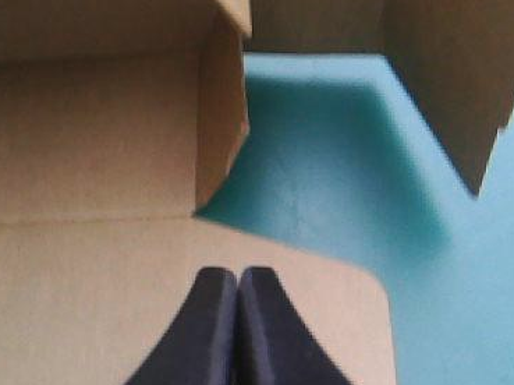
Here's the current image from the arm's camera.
forward reach from fingertips to the box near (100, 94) = 284 millimeters
side offset from the fingertips to the box = left: 77 millimeters
